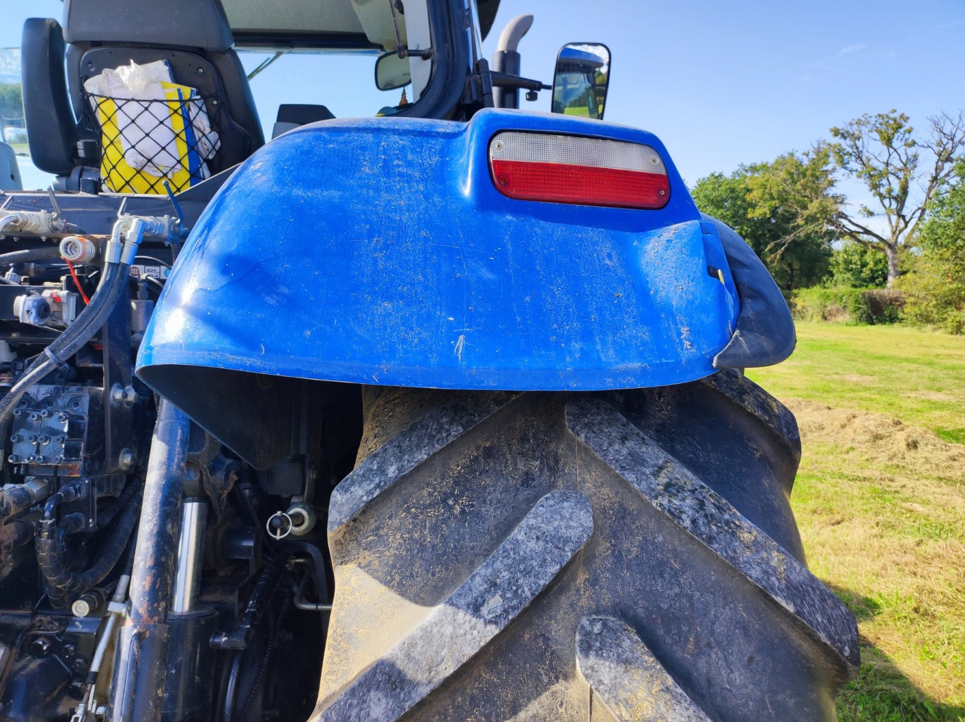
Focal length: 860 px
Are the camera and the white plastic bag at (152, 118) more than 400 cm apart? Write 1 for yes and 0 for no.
0
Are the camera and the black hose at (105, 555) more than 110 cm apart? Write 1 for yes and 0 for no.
1
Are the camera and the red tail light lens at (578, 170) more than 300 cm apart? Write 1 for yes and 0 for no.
0
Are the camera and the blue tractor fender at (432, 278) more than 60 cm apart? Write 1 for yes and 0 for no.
1
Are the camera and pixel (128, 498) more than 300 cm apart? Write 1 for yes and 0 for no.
0
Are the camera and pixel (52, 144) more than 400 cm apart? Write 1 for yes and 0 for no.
0
